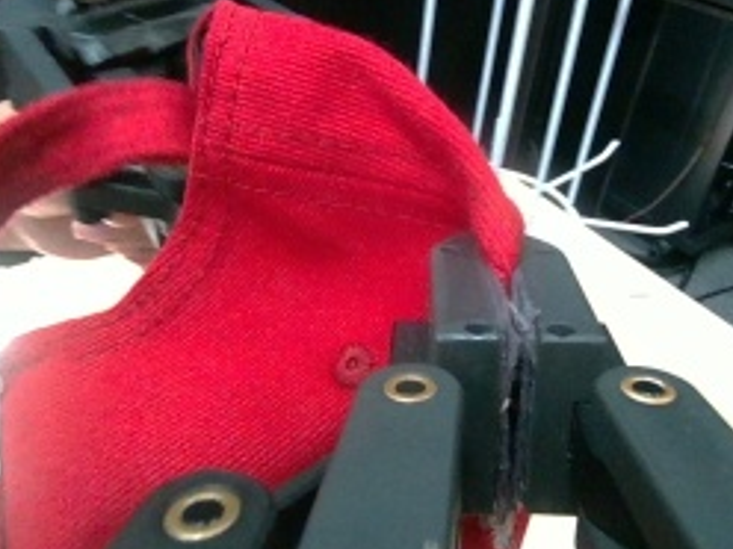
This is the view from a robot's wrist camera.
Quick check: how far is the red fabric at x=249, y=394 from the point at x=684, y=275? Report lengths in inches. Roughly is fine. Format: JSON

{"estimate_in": 76}

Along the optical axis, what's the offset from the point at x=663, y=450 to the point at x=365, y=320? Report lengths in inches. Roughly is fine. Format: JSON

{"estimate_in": 3}

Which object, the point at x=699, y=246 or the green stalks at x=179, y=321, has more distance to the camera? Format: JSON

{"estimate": null}

